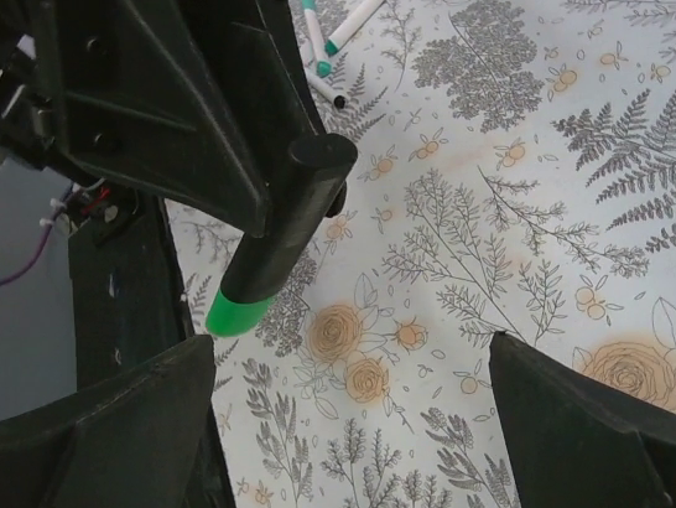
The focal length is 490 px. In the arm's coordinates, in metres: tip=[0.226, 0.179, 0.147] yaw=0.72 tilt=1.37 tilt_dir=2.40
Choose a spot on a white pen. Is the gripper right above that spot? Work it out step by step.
White pen: at (349, 24)
Where the gripper would land: (476, 422)
Gap right in the image ~ -0.073 m
Gap up in the image ~ 0.354 m
Image right, in the arm's axes = (cos(yaw), sin(yaw)) = (cos(0.72), sin(0.72)) = (0.752, 0.659)
Image up, in the arm's axes = (-sin(yaw), cos(yaw)) = (-0.659, 0.752)
Move = gap right * image right + gap up * image up = -0.073 * (0.752, 0.659) + 0.354 * (-0.659, 0.752) = (-0.288, 0.218) m
Target = tip + move = (0.226, 0.179) + (-0.288, 0.218) = (-0.062, 0.397) m
Length of the move = sqrt((-0.288)**2 + 0.218**2) = 0.361 m
Lined up (within 0.02 m)? 0.361 >= 0.02, so no
